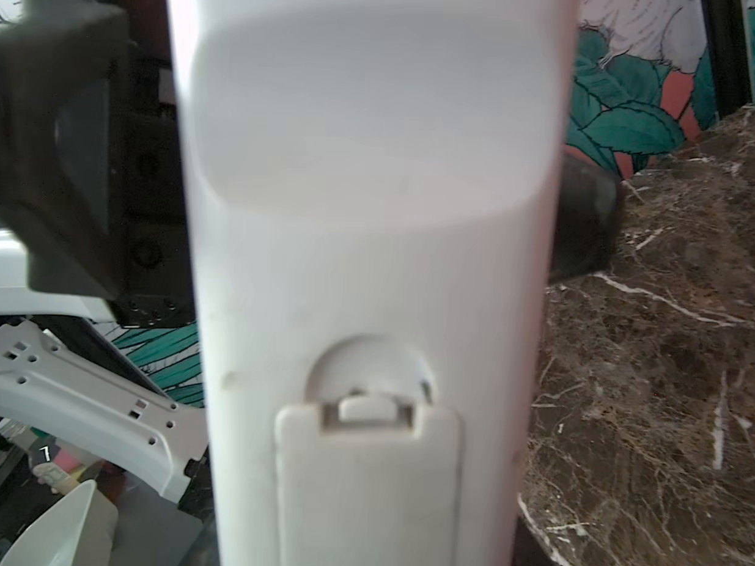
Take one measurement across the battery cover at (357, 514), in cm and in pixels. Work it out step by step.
Real size ≈ 2.4 cm
Edges: (280, 512), (455, 517)
Apparent size = √((455 − 280)² + (517 − 512)²) = 175 px
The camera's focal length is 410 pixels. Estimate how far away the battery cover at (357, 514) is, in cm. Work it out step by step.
Depth = focal length × real size / apparent size = 410 × 2.4 / 175 = 5.6 cm
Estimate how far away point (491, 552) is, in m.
0.061
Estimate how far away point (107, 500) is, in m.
0.628
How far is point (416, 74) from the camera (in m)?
0.046
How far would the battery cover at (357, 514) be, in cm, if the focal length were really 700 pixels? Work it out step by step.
Depth = focal length × real size / apparent size = 700 × 2.4 / 175 = 9.6 cm
